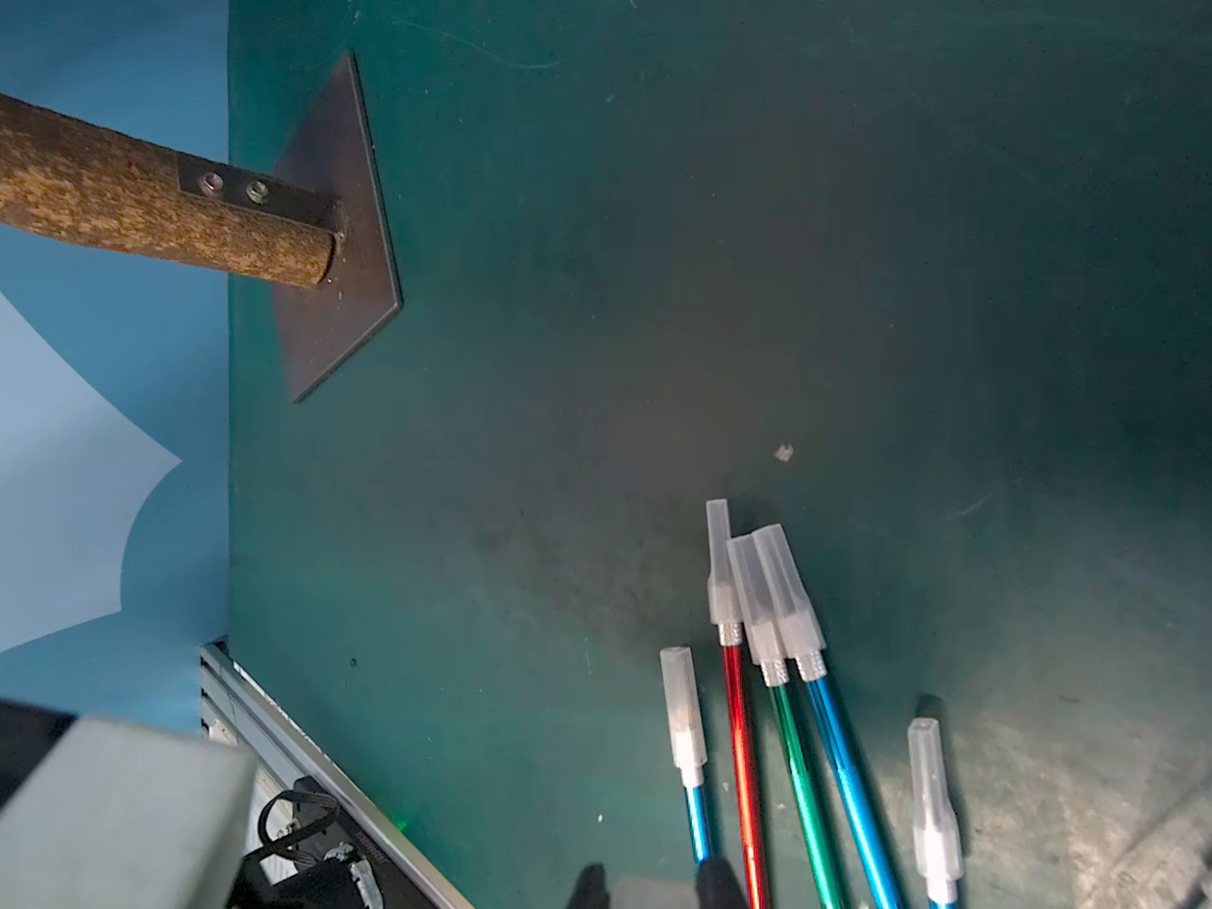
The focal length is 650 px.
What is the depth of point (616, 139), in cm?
24.8
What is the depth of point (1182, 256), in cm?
14.8
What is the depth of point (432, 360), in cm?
33.4
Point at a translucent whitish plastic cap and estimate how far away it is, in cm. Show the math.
Pixel: (937, 826)
Edges: (920, 717), (945, 903)
Size in the image = √((945 − 920)² + (903 − 717)²) = 188 px
Physical size ≈ 5.1 cm
Distance = focal length × physical size / size in the image = 650 × 5.1 / 188 = 17.6 cm
